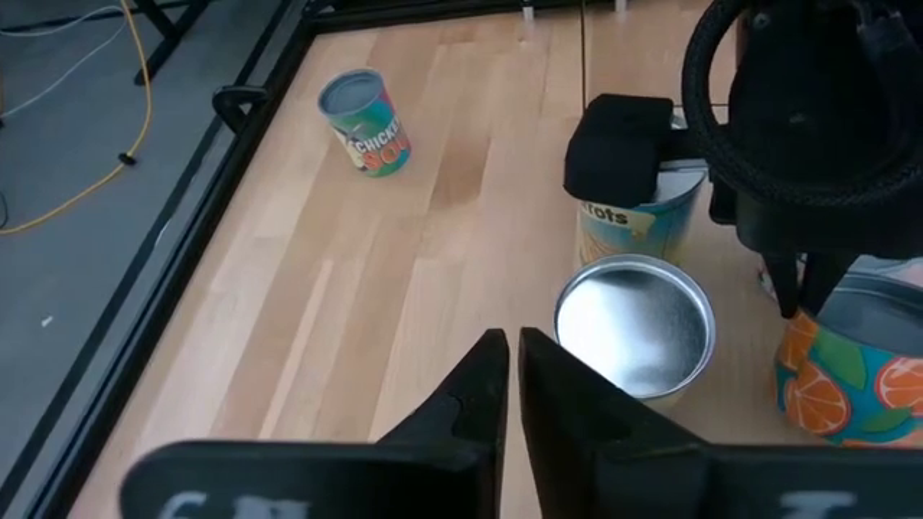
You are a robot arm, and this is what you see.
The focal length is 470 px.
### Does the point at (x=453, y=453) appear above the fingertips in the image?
no

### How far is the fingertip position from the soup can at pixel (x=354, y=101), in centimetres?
39.8 cm

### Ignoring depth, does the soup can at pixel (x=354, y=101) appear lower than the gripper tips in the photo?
no

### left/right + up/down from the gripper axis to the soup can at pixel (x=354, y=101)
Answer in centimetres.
left 11.9 cm, up 5.0 cm

